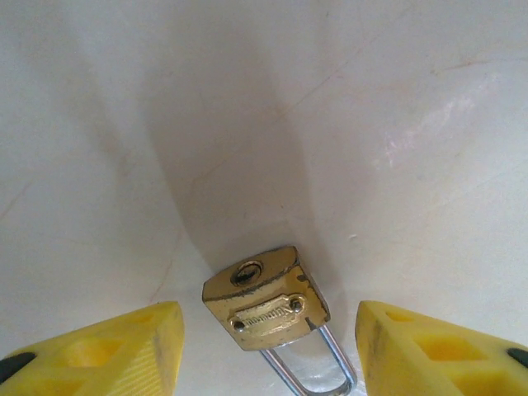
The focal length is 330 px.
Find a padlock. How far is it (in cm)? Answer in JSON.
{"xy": [265, 299], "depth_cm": 8.3}
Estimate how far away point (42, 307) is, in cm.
9.9
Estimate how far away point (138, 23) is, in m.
0.066
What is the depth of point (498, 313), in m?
0.119
